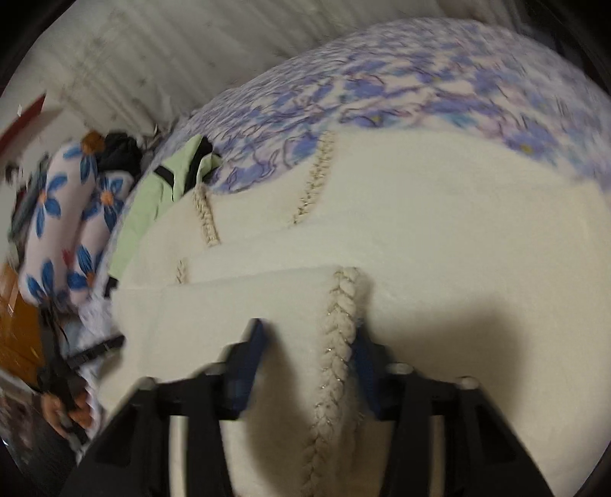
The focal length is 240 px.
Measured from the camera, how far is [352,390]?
10.0cm

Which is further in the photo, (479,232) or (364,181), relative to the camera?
(364,181)

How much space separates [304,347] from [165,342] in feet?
0.51

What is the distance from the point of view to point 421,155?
0.15 metres

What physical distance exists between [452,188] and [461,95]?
0.570 ft

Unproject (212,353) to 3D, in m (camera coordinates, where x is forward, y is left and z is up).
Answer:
(0.149, 0.066, -0.064)

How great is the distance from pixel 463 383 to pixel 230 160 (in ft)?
1.27

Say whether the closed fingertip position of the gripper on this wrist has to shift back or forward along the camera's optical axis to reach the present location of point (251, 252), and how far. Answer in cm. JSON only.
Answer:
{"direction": "forward", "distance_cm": 6.4}

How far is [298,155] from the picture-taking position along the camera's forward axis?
0.25 m

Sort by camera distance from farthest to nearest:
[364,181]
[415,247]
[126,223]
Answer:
1. [126,223]
2. [364,181]
3. [415,247]

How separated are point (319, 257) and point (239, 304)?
0.207ft

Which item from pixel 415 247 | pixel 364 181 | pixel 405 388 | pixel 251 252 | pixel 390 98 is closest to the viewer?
pixel 405 388

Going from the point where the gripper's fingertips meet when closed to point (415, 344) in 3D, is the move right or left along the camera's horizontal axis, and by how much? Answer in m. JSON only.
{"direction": "right", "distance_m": 0.054}

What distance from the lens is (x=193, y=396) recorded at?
2.46 inches

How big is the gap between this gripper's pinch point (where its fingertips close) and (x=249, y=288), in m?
0.05

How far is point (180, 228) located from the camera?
262 mm

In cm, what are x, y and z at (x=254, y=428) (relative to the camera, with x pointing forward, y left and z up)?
(10.4, 2.8, -9.1)

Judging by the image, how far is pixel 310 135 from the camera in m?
0.26

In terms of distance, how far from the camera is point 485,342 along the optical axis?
8.6 cm

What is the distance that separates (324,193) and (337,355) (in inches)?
5.20

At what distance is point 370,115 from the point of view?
226 mm

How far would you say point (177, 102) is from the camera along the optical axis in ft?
2.97

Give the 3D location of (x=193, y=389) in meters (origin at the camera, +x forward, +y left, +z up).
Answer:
(0.066, 0.039, -0.043)

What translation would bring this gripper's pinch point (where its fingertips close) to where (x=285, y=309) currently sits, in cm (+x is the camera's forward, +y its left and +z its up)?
(0.2, 1.3, 1.0)

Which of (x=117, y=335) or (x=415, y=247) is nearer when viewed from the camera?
(x=415, y=247)

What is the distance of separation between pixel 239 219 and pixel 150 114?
1.27m

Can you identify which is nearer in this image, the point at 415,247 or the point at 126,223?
the point at 415,247
